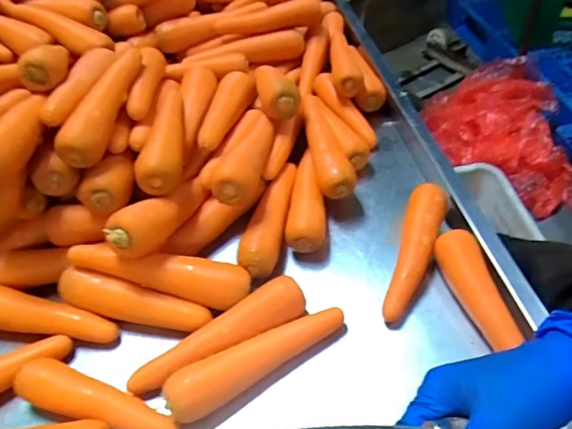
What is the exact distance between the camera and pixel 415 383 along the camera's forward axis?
465 millimetres

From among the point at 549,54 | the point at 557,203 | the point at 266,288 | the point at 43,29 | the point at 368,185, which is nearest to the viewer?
the point at 266,288

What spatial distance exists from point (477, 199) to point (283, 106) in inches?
33.70

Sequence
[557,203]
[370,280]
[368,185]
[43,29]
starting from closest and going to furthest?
[370,280]
[368,185]
[43,29]
[557,203]

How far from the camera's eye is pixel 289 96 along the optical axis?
0.622 meters

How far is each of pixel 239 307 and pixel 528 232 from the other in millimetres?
1053

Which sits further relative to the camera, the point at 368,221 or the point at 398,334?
the point at 368,221

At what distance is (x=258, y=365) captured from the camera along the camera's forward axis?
0.450 m

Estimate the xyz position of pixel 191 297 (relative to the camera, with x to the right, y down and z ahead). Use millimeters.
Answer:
(-99, 88, 510)

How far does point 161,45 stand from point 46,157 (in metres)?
0.345

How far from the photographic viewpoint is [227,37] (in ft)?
2.563

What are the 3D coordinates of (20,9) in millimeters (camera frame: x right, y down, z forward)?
(-388, -301, 725)

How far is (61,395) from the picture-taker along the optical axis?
1.460ft

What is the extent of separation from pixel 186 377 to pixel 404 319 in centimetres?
23.0

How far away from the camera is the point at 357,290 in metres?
0.547

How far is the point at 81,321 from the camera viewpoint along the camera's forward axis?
510 mm

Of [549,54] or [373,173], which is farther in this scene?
[549,54]

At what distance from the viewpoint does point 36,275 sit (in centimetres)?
55.0

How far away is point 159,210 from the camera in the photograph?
51.0 centimetres

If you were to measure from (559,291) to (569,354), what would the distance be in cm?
30.3

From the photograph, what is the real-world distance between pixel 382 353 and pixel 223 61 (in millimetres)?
494

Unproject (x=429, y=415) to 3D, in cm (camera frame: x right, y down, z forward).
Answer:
(8.3, 11.5, 26.7)

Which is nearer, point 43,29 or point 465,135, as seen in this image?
point 43,29
